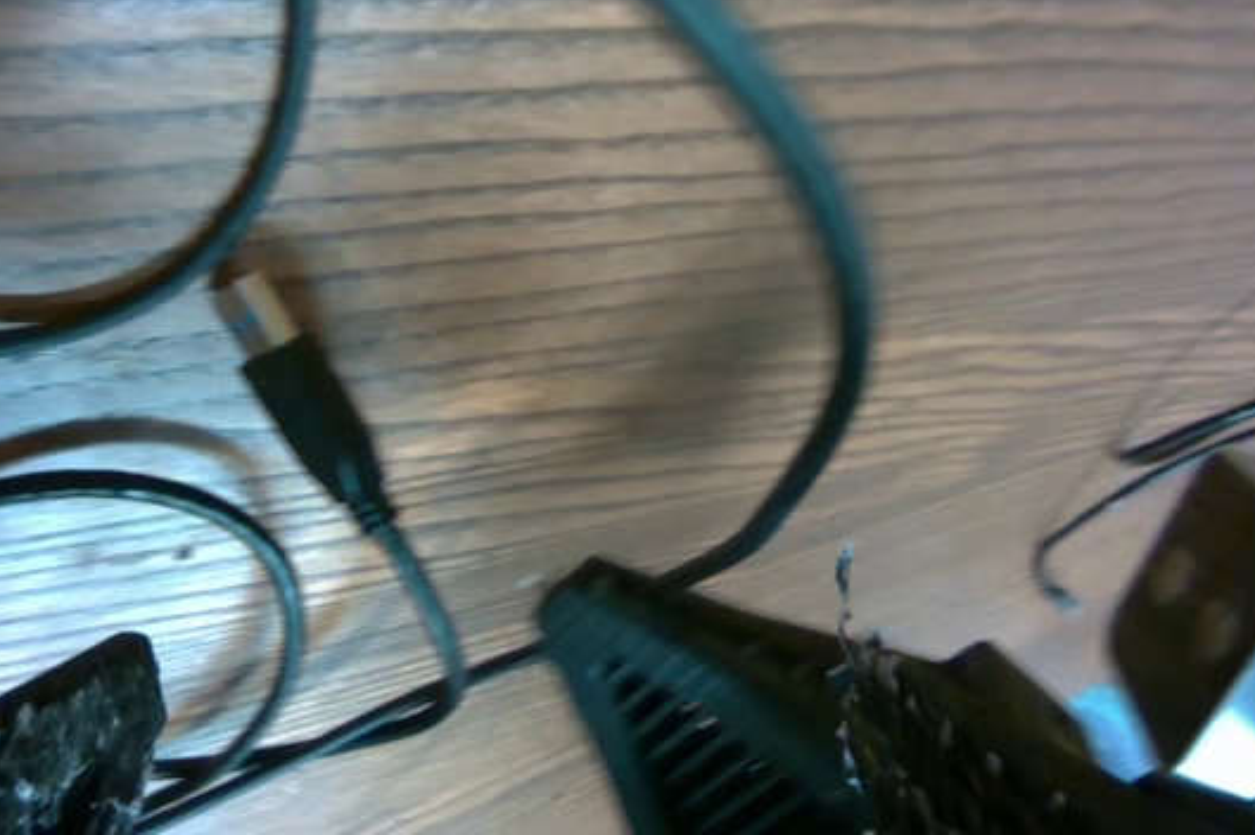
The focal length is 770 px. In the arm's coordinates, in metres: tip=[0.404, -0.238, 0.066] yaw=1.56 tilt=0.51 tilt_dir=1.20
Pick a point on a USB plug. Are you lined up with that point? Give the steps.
USB plug: pixel (288, 373)
Spot straight below the gripper: (344, 401)
Gap right in the image ≈ -0.009 m
Gap up in the image ≈ 0.009 m
Image right, in the arm's axes = (cos(yaw), sin(yaw)) = (cos(1.56), sin(1.56)) = (0.011, 1.000)
Image up, in the arm's axes = (-sin(yaw), cos(yaw)) = (-1.000, 0.011)
Move = gap right * image right + gap up * image up = -0.009 * (0.011, 1.000) + 0.009 * (-1.000, 0.011) = (-0.009, -0.009) m
Goal = tip + move = (0.404, -0.238) + (-0.009, -0.009) = (0.395, -0.247) m
Distance to move = sqrt((-0.009)^2 + (-0.009)^2) = 0.013 m
Lined up (within 0.02 m)? 0.013 < 0.02, so yes
